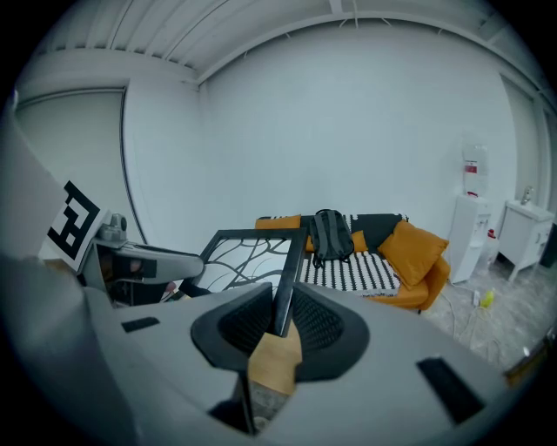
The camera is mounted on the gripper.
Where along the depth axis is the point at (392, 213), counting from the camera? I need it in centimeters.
98.6 centimeters.
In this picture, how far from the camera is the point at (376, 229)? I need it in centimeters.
102.0 centimeters.
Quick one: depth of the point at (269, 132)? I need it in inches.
46.6 inches.
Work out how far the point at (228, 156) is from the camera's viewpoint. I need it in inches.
56.8 inches.
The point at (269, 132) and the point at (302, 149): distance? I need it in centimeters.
39.5 centimeters.
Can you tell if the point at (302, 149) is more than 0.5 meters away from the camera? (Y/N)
Y.
